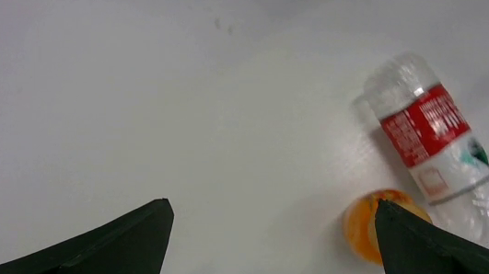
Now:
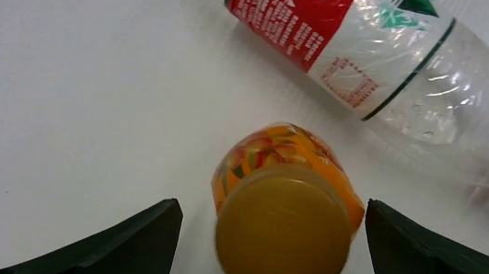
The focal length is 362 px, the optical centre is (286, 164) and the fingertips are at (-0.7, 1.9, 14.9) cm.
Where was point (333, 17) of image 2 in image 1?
[437, 148]
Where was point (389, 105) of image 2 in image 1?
[449, 202]
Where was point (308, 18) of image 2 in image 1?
[425, 143]
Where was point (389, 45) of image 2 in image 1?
[460, 171]
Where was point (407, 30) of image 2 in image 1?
[472, 167]
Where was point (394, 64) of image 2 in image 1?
[460, 181]
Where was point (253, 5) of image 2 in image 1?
[399, 127]
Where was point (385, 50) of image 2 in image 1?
[458, 172]
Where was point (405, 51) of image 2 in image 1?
[468, 177]
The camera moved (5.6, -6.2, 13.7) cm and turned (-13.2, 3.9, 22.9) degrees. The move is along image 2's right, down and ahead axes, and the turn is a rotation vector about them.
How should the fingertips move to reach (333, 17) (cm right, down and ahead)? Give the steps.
In image 1: (437, 148)
Lens distortion: small
With the camera's turn undone = (437, 148) rotated by (13.2, -3.9, -22.9) degrees = (382, 10)
Shift in x = 382 − 333 = 49 px
Pixels from centre = 382 − 286 = 96 px
Depth = (focal length × move right − pixels from centre × move ahead) / shift = (362 × 5.6 − 96 × 13.7) / 49 = (2027.2 − 1315.2) / 49 = 712 / 49 = 14.5 cm
Right of the camera = (x − centre x) × depth / focal length = (333 − 286) × 14.5 / 362 = 1.9 cm
Down from the camera = (y − centre y) × depth / focal length = (17 − 164) × 14.5 / 362 = -5.9 cm
Offset = (right, down, depth) − fingertips = (1.9, -5.9, 14.5) − (-0.7, 1.9, 14.9) = (2.6, -7.8, -0.4) cm
Is that point where the fingertips would close? no
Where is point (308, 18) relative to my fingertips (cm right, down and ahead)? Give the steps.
In image 1: (425, 143)
Lens distortion: small
With the camera's turn undone = (425, 143) rotated by (13.2, -3.9, -22.9) degrees = (369, 10)
Shift in x = 369 − 308 = 61 px
Pixels from centre = 369 − 286 = 83 px
Depth = (focal length × move right − pixels from centre × move ahead) / shift = (362 × 5.6 − 83 × 13.7) / 61 = (2027.2 − 1137.1) / 61 = 890.1 / 61 = 14.6 cm
Right of the camera = (x − centre x) × depth / focal length = (308 − 286) × 14.6 / 362 = 0.9 cm
Down from the camera = (y − centre y) × depth / focal length = (18 − 164) × 14.6 / 362 = -5.9 cm
Offset = (right, down, depth) − fingertips = (0.9, -5.9, 14.6) − (-0.7, 1.9, 14.9) = (1.6, -7.8, -0.3) cm
Is that point where the fingertips would close? no
